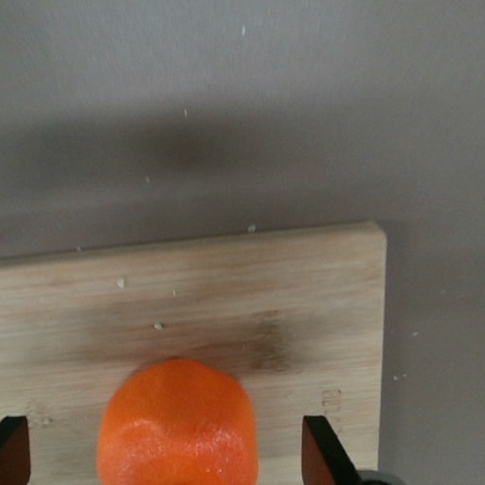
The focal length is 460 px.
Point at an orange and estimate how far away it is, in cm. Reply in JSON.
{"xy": [178, 441], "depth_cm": 18.0}
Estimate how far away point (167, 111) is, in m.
0.200
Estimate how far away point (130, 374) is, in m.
0.231
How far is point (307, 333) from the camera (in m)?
0.224
